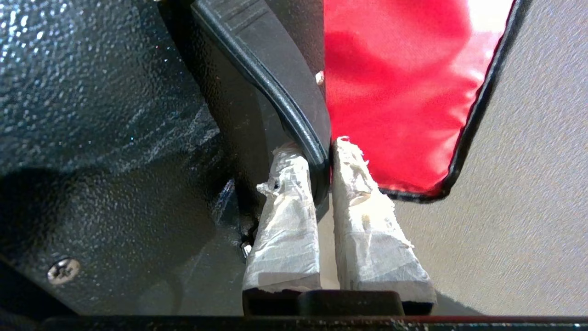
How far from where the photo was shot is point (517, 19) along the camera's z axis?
19.8cm

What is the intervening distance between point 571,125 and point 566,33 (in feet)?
0.215

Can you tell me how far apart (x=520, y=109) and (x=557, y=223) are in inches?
4.36

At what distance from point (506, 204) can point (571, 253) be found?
0.067 meters

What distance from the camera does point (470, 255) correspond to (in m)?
0.315

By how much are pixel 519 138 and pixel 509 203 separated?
0.066 meters

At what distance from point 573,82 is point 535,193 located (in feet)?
0.312

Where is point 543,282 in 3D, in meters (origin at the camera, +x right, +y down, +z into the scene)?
(0.243, 0.114, 0.287)

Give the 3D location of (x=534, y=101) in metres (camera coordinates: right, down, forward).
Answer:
(0.177, -0.048, 0.217)

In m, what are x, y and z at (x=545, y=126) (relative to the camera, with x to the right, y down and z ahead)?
(0.189, -0.030, 0.221)

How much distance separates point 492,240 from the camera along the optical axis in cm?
29.3

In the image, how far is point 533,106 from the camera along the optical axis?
0.719 feet

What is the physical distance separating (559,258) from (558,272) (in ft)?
0.059

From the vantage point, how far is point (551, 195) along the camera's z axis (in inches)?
9.59

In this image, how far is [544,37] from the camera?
19.6cm

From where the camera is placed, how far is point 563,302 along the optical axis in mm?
287

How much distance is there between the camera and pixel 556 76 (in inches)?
8.00

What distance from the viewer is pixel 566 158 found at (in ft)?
0.737
